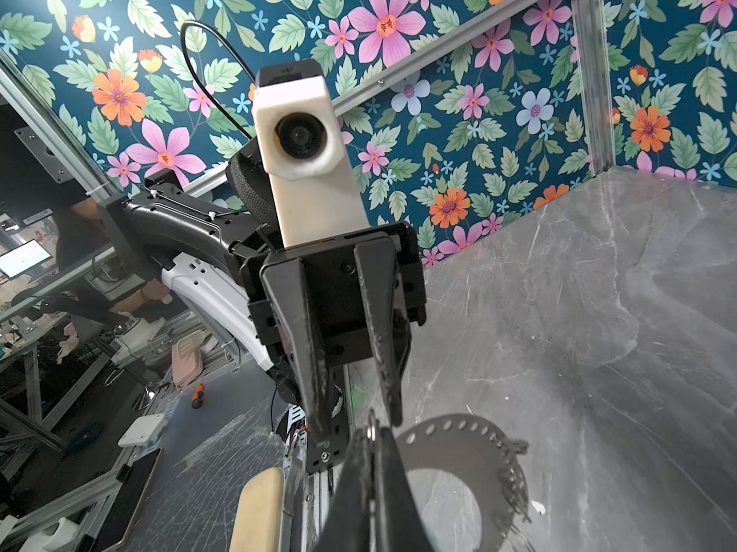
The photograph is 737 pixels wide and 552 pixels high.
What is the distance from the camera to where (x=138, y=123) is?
601mm

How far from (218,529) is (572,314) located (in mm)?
601

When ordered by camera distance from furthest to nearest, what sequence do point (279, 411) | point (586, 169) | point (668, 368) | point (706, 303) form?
point (586, 169)
point (279, 411)
point (706, 303)
point (668, 368)

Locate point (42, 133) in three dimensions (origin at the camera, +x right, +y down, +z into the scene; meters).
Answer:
(-0.590, -0.242, 0.559)

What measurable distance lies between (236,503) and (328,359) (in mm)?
449

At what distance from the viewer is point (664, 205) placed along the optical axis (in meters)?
0.54

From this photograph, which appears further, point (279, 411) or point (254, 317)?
point (279, 411)

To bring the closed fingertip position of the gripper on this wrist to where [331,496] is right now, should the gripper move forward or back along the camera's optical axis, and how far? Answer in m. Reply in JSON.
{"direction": "back", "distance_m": 0.028}

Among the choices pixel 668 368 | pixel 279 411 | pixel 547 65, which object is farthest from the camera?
pixel 547 65

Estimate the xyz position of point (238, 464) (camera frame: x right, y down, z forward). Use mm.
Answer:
(-221, 301, 540)

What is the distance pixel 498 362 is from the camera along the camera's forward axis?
464 millimetres

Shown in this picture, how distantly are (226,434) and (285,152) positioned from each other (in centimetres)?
63.1

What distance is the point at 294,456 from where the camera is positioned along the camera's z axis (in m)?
0.48

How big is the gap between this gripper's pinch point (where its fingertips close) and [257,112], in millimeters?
121

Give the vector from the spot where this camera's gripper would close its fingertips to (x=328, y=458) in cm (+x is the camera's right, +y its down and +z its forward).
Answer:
(-5.8, 20.2, 36.4)

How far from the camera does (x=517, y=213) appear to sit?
31.58 inches

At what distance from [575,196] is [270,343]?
2.455ft

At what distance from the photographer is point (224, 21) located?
1.818 ft

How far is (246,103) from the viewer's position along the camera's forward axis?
614 mm

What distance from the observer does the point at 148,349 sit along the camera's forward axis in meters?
1.18

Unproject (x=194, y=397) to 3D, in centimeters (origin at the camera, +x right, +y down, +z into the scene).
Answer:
(-40.3, 26.4, 73.0)

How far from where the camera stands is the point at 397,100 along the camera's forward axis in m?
0.65

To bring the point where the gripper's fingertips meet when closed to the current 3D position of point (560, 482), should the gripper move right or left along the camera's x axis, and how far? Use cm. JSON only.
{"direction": "right", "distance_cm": 19.8}

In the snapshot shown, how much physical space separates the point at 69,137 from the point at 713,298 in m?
1.06

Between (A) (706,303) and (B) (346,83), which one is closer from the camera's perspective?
(A) (706,303)

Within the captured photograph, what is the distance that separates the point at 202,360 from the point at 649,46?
1.20 m

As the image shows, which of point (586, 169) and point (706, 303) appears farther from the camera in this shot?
point (586, 169)
